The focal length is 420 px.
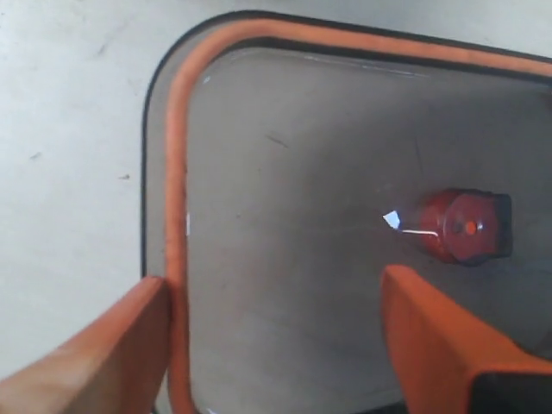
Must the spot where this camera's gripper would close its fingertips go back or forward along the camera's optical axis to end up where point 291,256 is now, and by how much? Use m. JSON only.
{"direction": "forward", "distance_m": 0.085}

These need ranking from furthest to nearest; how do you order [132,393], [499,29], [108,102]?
1. [499,29]
2. [108,102]
3. [132,393]

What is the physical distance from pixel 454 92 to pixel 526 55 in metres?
0.045

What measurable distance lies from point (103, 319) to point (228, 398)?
0.137m

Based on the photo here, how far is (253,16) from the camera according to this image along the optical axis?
0.203 metres

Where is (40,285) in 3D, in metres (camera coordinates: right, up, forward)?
(-0.106, -0.043, 0.194)

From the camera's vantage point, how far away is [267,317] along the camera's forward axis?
0.206 m

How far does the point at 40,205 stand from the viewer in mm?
194

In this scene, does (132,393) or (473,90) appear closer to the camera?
(132,393)

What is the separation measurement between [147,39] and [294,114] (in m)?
0.077

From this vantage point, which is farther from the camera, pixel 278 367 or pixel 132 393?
pixel 278 367

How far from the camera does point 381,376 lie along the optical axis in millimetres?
215

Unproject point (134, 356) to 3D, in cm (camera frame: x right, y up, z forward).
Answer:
(-2.9, -3.4, 8.8)

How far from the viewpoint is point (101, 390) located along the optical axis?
0.236ft

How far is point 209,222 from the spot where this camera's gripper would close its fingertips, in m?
0.087

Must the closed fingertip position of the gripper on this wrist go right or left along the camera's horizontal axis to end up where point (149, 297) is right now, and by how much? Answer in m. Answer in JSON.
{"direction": "left", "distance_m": 0.031}

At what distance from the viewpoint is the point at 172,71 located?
0.198 meters

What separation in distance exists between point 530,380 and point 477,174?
166 mm

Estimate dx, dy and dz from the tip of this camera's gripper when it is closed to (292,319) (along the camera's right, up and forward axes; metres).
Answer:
(0.007, -0.029, 0.087)

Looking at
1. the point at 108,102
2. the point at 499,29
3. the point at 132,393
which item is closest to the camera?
the point at 132,393

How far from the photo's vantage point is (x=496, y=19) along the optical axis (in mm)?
220

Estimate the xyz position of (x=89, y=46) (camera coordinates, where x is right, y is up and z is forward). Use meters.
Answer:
(-0.085, 0.066, 0.197)

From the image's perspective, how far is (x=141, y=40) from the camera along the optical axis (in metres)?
0.200

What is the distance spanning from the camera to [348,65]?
0.673 ft

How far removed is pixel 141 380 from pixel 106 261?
0.381 feet

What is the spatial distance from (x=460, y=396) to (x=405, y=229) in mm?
144
